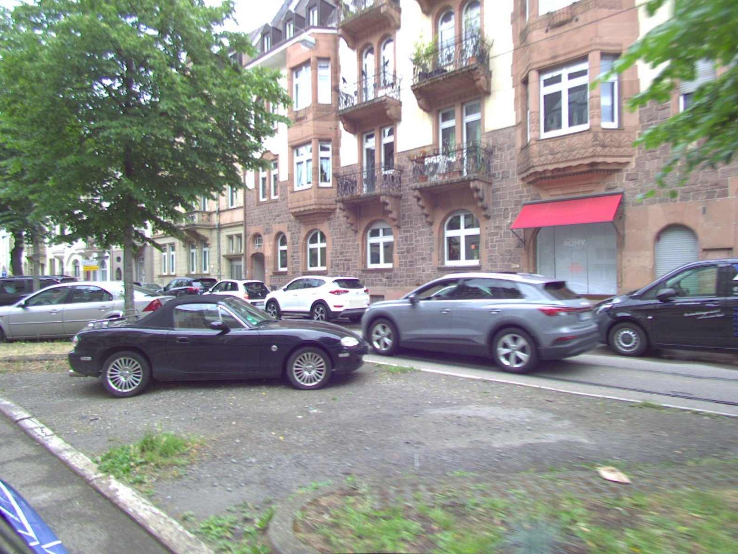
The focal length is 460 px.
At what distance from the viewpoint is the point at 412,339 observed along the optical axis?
8.64 m

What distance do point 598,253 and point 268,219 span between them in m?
16.3

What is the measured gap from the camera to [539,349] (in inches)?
276

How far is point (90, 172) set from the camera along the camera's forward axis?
8.67 meters

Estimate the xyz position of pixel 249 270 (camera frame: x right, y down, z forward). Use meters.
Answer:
(-6.66, -0.34, 25.79)

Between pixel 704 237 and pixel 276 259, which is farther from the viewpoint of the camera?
pixel 276 259

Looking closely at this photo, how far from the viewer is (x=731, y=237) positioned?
11.4 m

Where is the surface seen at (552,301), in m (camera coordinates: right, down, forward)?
(2.83, 0.37, 7.01)

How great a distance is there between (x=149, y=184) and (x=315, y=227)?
13.4 meters

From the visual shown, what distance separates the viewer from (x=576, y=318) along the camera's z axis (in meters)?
6.69

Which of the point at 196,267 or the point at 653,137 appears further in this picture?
the point at 196,267

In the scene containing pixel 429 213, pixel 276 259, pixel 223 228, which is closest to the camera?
pixel 429 213

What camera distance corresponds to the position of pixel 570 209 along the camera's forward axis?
44.1ft

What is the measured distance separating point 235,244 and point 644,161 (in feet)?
68.8

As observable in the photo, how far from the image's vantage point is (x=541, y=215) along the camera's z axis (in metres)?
13.8

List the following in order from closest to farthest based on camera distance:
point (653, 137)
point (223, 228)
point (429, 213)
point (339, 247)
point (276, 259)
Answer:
point (653, 137), point (429, 213), point (339, 247), point (276, 259), point (223, 228)

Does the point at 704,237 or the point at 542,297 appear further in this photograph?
the point at 704,237

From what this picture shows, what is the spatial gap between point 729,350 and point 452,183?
982 centimetres

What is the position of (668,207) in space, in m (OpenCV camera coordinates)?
(8.12, -1.82, 12.32)

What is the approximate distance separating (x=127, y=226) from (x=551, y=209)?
448 inches

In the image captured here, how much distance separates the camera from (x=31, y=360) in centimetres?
779

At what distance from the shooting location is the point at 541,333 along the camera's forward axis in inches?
283

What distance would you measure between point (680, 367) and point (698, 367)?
240 millimetres
